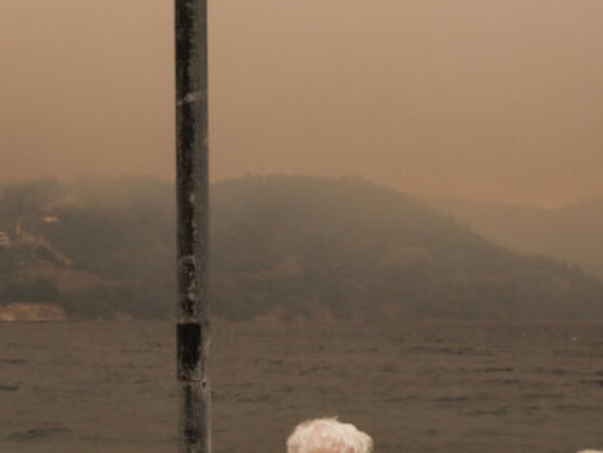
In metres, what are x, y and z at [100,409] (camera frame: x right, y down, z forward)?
(-8.88, 8.10, 47.21)

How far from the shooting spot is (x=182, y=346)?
543 centimetres

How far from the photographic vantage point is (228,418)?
45315 millimetres

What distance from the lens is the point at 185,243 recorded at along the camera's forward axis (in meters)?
5.49

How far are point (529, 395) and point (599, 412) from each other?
32.9 ft

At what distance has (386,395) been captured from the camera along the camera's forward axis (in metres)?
63.0

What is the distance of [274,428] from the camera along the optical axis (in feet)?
136

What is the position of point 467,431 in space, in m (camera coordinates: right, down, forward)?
(6.26, 7.85, 42.09)

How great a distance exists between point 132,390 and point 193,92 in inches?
2297

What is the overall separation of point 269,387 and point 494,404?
16394mm

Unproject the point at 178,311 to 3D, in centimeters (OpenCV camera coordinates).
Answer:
(-64, 44, 558)

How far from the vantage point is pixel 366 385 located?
71443mm

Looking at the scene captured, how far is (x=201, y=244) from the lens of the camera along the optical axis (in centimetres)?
551

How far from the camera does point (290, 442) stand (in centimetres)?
485

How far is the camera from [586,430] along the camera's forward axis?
4716cm
